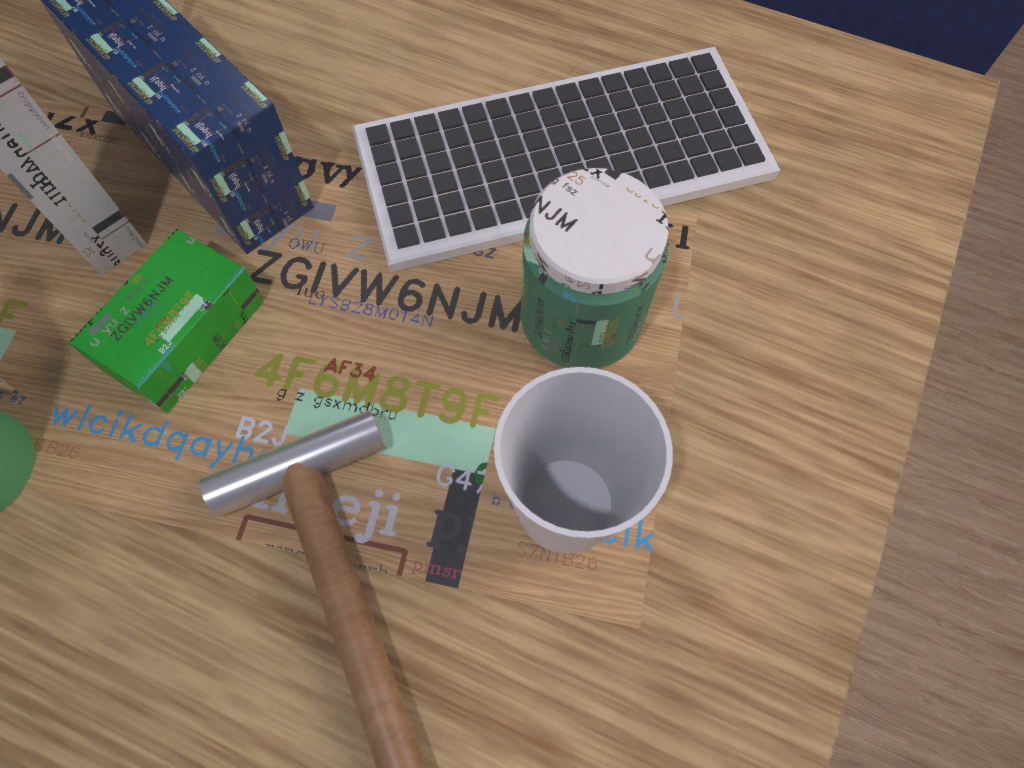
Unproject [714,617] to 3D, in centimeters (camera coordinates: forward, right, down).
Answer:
(45.0, 12.1, 14.0)

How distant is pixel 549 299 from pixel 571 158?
17.4cm

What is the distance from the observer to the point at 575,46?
24.76 inches

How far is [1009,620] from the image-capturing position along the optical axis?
4.459 feet

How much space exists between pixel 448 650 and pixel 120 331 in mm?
284

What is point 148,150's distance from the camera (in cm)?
58.2

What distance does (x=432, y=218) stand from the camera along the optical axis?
1.779 feet

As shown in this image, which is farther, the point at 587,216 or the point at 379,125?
the point at 379,125

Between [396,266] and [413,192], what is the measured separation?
5.9 centimetres

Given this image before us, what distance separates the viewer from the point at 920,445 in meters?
1.489

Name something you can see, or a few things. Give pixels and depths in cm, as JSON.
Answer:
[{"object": "hammer", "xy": [330, 567], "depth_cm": 43.4}, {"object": "box", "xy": [170, 320], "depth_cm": 47.4}]

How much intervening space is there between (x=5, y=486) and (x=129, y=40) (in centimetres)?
29.2

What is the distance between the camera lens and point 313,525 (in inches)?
17.44

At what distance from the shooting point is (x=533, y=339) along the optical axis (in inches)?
19.74

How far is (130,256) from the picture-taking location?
545 millimetres

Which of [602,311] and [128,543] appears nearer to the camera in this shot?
[602,311]

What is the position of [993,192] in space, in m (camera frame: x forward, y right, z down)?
(1.731, 1.111, -0.442)

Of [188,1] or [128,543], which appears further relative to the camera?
[188,1]
